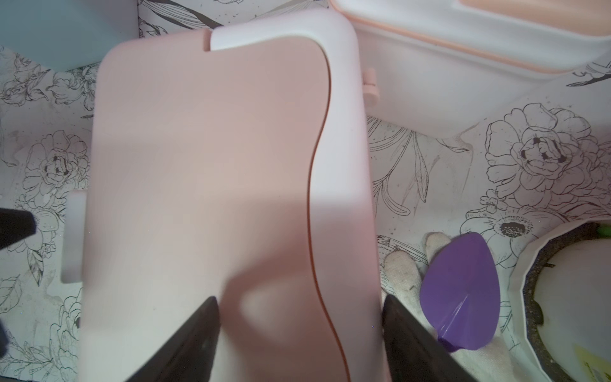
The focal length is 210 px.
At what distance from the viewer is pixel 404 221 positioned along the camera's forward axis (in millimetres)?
237

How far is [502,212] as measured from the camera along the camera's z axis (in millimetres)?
226

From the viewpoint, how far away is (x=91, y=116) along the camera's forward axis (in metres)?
0.309

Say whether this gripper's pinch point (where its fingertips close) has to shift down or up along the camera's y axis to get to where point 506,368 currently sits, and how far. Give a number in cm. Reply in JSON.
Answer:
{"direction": "down", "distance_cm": 10.3}

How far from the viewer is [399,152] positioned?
9.69 inches

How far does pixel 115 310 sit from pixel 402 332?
13.5 cm

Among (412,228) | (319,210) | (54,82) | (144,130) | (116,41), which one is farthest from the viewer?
(54,82)

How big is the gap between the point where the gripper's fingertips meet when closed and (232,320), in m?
0.032

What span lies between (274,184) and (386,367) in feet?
0.281

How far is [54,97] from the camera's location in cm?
32.1

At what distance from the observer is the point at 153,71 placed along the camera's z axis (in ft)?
0.390

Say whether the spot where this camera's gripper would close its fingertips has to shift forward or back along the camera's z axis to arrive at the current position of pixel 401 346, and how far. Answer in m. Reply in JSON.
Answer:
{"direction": "back", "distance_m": 0.017}

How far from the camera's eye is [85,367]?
10.9 centimetres

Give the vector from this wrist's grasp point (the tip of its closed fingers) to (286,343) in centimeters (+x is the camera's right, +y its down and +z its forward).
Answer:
(-0.6, 1.2, -0.3)

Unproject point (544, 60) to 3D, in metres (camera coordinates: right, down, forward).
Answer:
(0.132, -0.064, 0.116)

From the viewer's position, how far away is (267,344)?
93 millimetres

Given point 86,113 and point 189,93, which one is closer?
point 189,93

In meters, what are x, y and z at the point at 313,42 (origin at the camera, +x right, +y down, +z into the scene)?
(0.007, -0.066, 0.105)

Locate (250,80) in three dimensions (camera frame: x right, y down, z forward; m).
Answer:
(-0.024, -0.050, 0.107)

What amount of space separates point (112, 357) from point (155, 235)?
0.193ft

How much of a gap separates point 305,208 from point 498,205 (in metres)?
0.246

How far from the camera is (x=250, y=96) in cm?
10.6

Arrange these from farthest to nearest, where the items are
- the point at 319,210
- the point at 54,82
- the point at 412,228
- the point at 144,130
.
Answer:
the point at 54,82
the point at 412,228
the point at 144,130
the point at 319,210

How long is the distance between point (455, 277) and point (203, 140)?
0.250 meters

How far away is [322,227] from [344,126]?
4.3cm

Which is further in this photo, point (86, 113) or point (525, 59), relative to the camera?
point (86, 113)

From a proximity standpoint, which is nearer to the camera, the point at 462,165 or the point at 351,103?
the point at 351,103
